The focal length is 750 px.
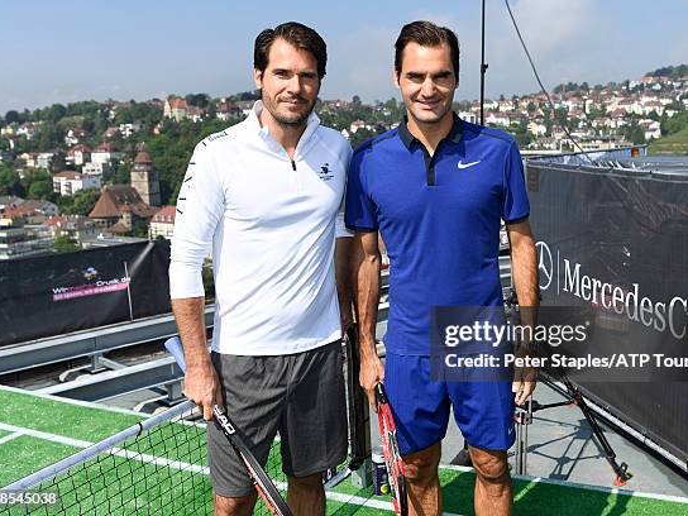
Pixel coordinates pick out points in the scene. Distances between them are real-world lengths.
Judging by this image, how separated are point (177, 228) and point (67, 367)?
666 centimetres

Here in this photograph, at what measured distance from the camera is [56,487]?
437cm

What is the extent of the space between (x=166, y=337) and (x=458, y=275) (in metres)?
7.02

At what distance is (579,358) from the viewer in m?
7.46

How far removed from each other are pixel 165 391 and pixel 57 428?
2456 mm

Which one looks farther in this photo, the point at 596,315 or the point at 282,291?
the point at 596,315

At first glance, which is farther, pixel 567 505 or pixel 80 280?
pixel 80 280

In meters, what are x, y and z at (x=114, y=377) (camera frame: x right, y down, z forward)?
(-2.15, 1.12, 7.08)

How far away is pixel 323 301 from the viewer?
289 cm

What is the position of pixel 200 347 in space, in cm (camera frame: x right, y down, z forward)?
(-52, 32, 273)

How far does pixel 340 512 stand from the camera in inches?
167

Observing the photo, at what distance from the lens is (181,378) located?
7.64 metres

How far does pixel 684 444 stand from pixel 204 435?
362cm

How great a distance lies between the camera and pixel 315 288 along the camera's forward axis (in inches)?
112

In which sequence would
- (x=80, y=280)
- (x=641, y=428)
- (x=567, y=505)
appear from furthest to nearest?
(x=80, y=280) > (x=641, y=428) > (x=567, y=505)

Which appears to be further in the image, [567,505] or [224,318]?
[567,505]

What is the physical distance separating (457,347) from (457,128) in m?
0.82

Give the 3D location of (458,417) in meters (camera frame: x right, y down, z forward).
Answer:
(0.45, 0.63, 2.94)

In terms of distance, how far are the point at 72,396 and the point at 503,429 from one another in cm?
511

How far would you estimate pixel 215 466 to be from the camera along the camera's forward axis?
288 centimetres

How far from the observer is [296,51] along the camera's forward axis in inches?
104

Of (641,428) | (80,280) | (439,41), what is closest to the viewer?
(439,41)

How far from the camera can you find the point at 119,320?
9.27 m
